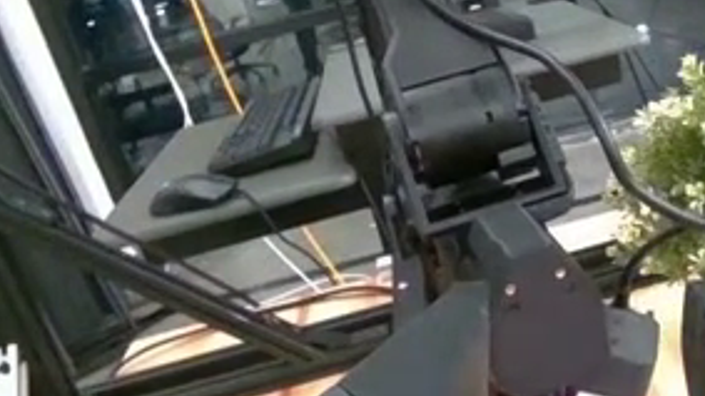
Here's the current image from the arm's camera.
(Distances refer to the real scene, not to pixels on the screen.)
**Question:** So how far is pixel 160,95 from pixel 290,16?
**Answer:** 2.2 feet

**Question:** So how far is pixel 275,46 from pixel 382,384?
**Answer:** 12.1 feet

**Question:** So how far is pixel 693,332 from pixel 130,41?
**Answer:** 12.6 feet

